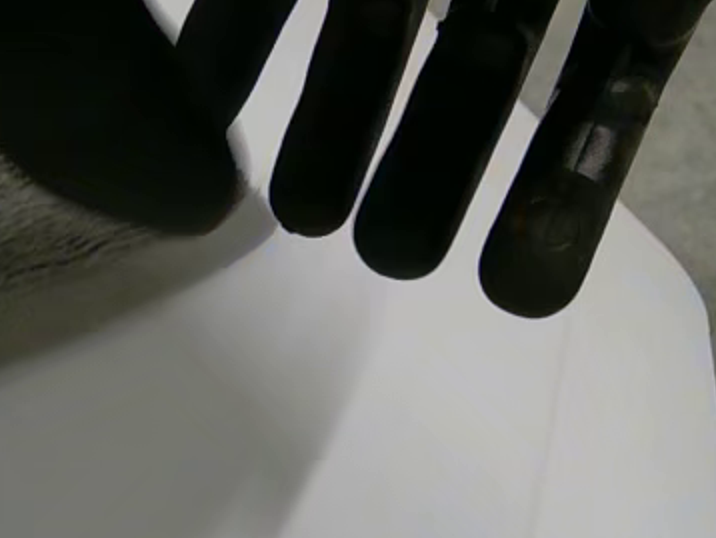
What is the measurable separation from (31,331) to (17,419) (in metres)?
0.022

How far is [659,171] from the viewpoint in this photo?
0.617 meters

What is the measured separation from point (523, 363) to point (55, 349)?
21.9 centimetres

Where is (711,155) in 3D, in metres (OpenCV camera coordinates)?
(0.256, -0.083, 0.602)

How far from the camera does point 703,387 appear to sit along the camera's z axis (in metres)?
0.499

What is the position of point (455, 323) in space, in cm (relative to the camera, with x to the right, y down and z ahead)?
(3.9, 2.2, 32.6)

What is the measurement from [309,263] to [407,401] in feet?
0.191

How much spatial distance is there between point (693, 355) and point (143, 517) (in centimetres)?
43.0

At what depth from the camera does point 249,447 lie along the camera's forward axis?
0.694 feet

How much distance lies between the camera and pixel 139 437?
0.187 metres

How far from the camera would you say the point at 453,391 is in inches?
11.66

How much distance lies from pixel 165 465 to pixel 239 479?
23 millimetres

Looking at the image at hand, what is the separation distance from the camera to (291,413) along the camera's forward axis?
0.230 metres

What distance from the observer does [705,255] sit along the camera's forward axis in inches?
25.01

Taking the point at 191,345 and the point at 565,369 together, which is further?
the point at 565,369

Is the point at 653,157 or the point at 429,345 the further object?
the point at 653,157

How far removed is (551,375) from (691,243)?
0.331 metres

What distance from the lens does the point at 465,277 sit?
357 mm

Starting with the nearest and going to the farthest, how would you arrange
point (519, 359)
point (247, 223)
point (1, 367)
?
point (1, 367), point (247, 223), point (519, 359)

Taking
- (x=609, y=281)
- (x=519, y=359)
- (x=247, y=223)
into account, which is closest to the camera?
(x=247, y=223)

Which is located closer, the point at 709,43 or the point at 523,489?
the point at 523,489

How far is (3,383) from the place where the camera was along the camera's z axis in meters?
0.168

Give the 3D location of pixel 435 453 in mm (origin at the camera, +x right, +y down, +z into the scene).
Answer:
(26, 62, 268)
